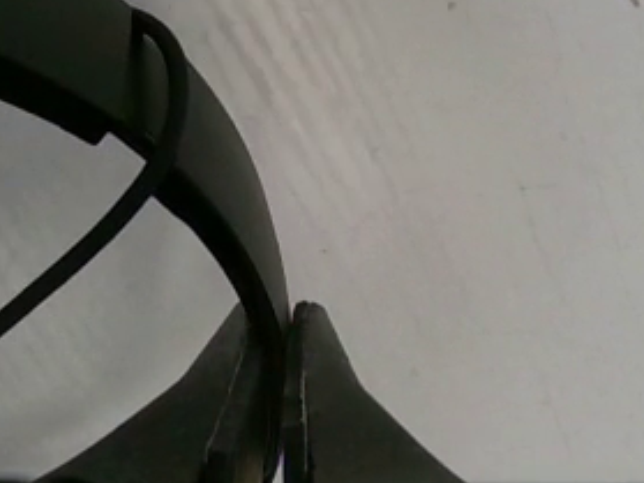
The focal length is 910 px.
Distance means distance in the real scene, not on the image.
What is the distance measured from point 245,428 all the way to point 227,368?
0.016 m

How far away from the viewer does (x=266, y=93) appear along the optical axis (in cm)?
19.5

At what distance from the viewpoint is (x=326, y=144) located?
0.203 m

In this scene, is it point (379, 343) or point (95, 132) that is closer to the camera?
point (95, 132)

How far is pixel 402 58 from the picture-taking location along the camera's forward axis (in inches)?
7.82

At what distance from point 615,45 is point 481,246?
57 millimetres

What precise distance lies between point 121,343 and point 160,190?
11.7 centimetres

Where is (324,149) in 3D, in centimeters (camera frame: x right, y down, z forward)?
(0.1, -2.1, 20.3)

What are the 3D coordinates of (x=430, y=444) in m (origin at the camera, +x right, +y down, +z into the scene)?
(0.030, 0.056, 0.250)

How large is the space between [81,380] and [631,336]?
0.147m

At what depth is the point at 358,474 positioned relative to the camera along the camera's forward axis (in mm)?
79

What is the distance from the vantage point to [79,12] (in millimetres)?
102

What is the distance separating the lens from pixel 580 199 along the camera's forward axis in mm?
226

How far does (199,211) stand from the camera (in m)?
0.107

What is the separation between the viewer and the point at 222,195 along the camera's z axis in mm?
112

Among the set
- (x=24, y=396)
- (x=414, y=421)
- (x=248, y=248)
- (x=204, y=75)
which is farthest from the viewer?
(x=414, y=421)

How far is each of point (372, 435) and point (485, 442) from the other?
0.173 metres

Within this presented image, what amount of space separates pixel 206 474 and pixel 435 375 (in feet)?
0.545

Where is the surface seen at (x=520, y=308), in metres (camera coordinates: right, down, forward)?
(0.052, 0.017, 0.237)

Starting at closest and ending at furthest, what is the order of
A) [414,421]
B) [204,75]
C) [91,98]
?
[91,98]
[204,75]
[414,421]

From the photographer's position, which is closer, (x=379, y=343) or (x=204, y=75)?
(x=204, y=75)

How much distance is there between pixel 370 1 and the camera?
0.628ft

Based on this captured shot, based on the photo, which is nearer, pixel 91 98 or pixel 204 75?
pixel 91 98
